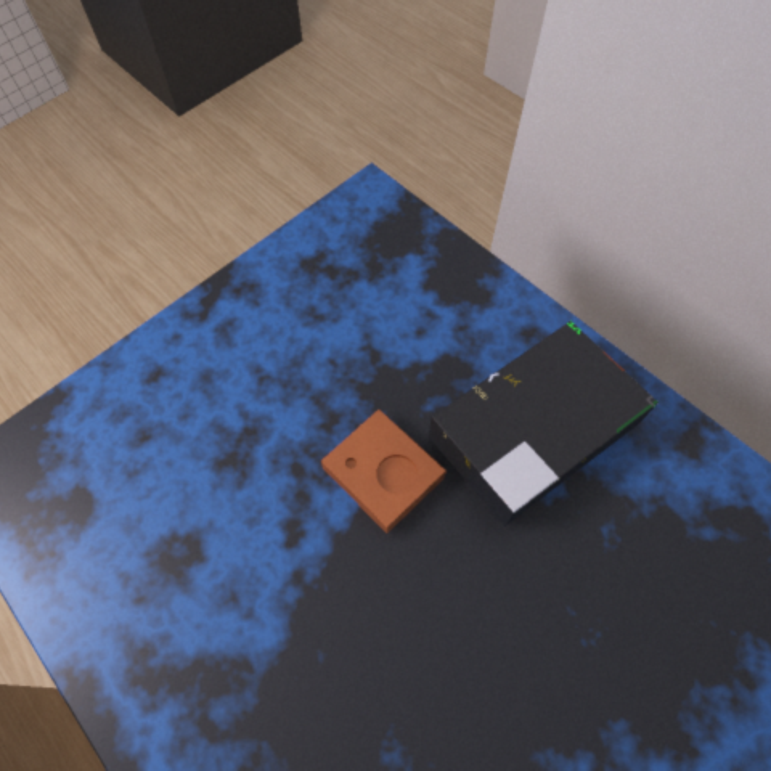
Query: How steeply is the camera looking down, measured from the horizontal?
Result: 63°
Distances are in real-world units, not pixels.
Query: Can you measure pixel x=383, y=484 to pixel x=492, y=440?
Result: 9.0 cm
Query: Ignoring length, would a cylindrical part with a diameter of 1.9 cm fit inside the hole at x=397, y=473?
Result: Yes
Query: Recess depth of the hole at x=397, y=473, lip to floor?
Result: 0.5 cm
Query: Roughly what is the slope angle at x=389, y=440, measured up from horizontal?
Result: 0°
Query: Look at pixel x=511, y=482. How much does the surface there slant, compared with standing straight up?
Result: 90°
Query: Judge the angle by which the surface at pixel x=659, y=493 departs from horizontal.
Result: 0°
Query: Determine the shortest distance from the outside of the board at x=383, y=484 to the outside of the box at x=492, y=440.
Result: 1.2 cm
